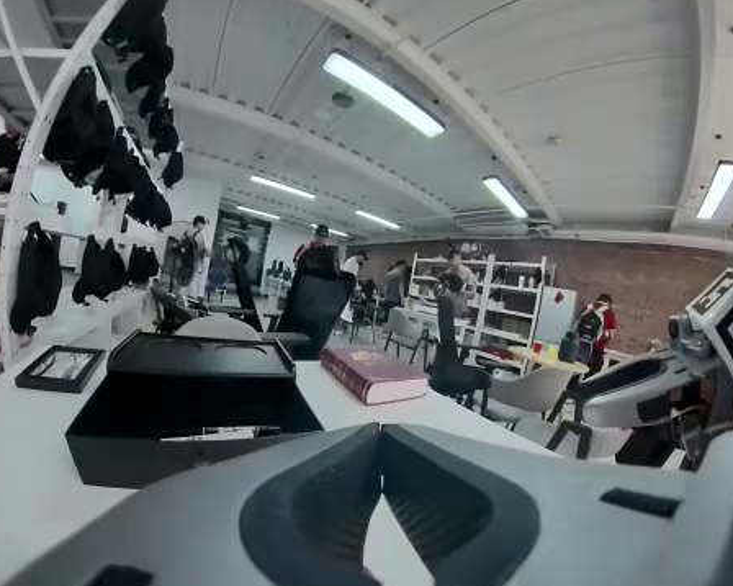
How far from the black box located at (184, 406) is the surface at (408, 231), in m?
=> 5.38 metres
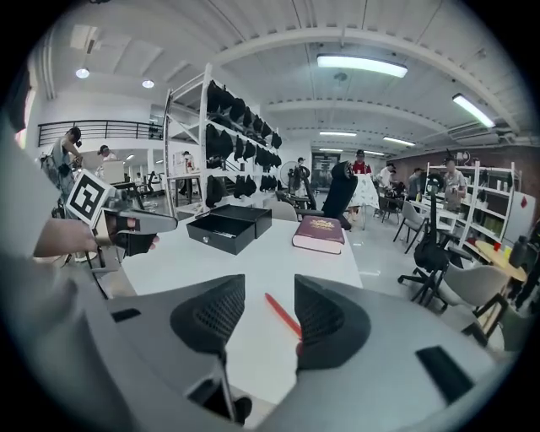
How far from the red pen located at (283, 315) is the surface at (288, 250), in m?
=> 0.22 metres
